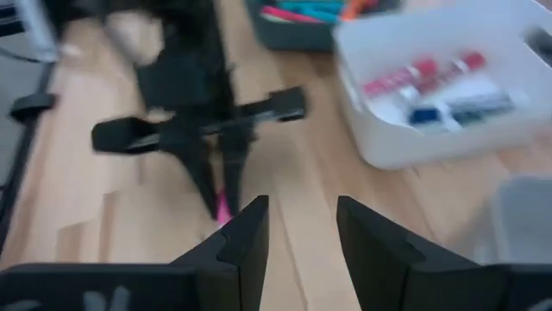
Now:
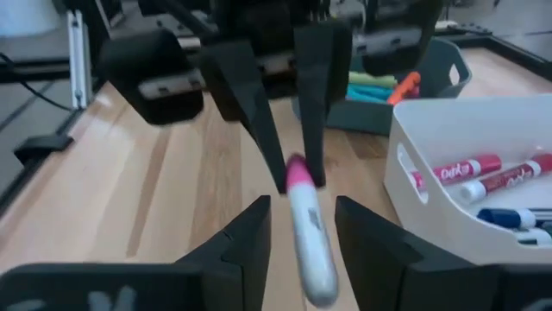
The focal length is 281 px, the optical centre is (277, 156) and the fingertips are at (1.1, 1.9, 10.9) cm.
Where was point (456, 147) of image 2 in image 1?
[397, 56]
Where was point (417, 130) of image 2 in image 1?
[361, 48]
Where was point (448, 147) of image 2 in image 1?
[390, 57]
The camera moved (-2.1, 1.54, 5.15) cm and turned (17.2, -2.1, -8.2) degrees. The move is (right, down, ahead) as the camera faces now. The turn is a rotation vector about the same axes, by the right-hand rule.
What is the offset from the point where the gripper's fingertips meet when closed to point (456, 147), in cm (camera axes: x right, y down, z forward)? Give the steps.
Match in image 1: (397, 56)
Lens distortion: small
With the camera's turn undone = (397, 56) rotated by (-17.2, 2.1, 8.2) degrees = (410, 161)
Disparity in x = 410 - 456 = -46 px
Pixels from centre = 410 - 277 = 133 px
Depth = (focal length * move right - pixels from centre * move ahead) / disparity = (281 * (-2.1) - 133 * 5.15) / (-46) = (-590.1 - 684.95) / (-46) = -1275.05 / (-46) = 27.7 cm
Right of the camera ~ 17.8 cm
Down from the camera ~ -0.9 cm
From the fingertips = (right, down, depth) - fingertips = (17.8, -0.9, 27.7) - (1.1, 1.9, 10.9) = (16.7, -2.8, 16.8) cm
Between the fingers? no
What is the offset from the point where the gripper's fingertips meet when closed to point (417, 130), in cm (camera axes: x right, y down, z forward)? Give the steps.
Match in image 1: (361, 48)
Lens distortion: small
With the camera's turn undone = (361, 48) rotated by (-17.2, 2.1, 8.2) degrees = (375, 149)
Disparity in x = 375 - 417 = -42 px
Pixels from centre = 375 - 277 = 98 px
Depth = (focal length * move right - pixels from centre * move ahead) / disparity = (281 * (-2.1) - 98 * 5.15) / (-42) = (-590.1 - 504.7) / (-42) = -1094.8 / (-42) = 26.1 cm
Right of the camera = (x - centre x) * depth / focal length = (417 - 277) * 26.1 / 281 = 13.0 cm
Down from the camera = (y - centre y) * depth / focal length = (130 - 156) * 26.1 / 281 = -2.4 cm
From the fingertips = (right, down, depth) - fingertips = (13.0, -2.4, 26.1) - (1.1, 1.9, 10.9) = (11.9, -4.3, 15.2) cm
Between the fingers? no
